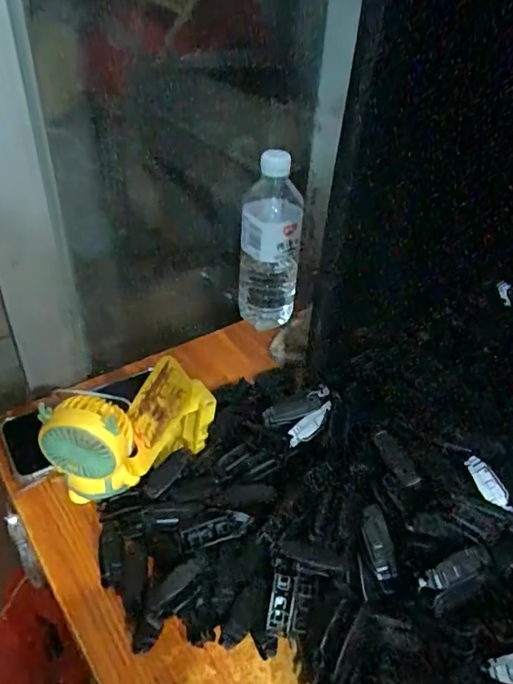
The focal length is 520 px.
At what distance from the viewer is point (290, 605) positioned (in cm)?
36.0

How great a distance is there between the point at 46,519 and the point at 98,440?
0.115 metres

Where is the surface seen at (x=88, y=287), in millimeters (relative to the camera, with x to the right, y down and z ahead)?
(-265, -86, 818)

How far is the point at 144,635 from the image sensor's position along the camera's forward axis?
366 mm

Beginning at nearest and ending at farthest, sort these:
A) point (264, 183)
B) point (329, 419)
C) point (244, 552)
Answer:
point (244, 552), point (329, 419), point (264, 183)

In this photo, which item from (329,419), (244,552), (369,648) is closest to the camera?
(369,648)

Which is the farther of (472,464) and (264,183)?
(264,183)

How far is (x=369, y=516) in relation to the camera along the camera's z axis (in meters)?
0.375

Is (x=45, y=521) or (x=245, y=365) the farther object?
(x=245, y=365)

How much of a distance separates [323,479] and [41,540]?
240 mm

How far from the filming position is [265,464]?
42.0 cm

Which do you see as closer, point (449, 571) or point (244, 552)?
point (449, 571)

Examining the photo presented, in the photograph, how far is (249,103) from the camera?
452 mm

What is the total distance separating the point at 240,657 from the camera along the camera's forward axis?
36.1 cm

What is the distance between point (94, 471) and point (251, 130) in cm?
34.6

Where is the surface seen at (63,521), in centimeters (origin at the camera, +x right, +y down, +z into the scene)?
(-16.2, 15.1, 43.6)

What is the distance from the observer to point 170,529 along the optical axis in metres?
0.408

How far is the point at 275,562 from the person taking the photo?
374 millimetres

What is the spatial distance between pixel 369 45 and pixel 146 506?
0.374 meters

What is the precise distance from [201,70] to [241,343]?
0.346 m

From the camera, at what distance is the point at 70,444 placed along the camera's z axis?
0.394 metres

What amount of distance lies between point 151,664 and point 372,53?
438mm

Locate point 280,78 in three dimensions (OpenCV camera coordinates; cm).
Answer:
(2.1, -23.1, 45.3)
